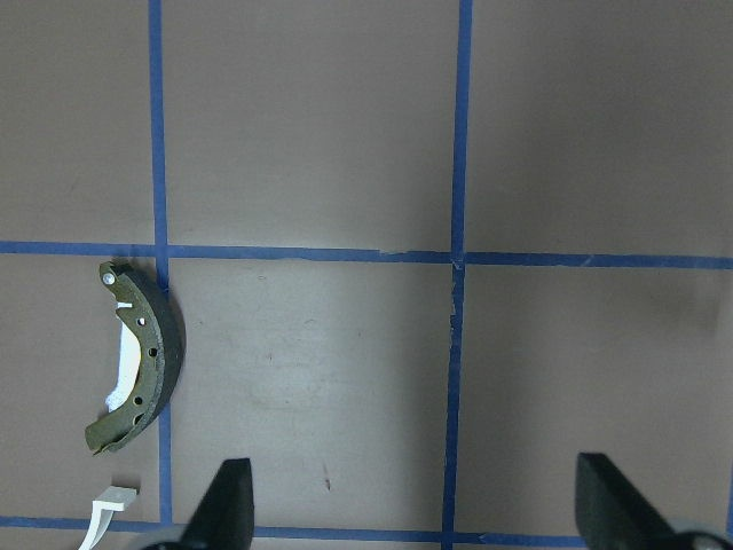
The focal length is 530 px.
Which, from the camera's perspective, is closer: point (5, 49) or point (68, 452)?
point (5, 49)

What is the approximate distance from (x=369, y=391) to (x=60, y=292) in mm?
265

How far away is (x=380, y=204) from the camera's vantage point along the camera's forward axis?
1.378 feet

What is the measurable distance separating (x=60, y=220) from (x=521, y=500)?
444 millimetres

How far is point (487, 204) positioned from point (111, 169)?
299 mm

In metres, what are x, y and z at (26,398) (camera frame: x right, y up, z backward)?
(-0.288, -0.104, -0.441)

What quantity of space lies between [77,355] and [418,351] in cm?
28.1

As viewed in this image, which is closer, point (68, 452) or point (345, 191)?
point (345, 191)

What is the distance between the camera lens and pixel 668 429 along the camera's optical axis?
437mm

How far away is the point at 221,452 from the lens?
1.459 ft

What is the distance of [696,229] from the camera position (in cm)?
41.9

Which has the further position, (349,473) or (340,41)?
(349,473)

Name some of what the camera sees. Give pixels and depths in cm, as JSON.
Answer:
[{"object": "brake shoe", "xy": [150, 367], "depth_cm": 41.7}]

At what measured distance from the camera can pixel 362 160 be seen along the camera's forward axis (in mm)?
417

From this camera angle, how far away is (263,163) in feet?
1.370

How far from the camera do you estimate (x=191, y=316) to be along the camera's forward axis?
17.01 inches

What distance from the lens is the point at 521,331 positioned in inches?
16.93

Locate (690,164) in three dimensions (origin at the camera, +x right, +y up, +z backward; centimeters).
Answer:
(24.9, 8.6, -41.4)
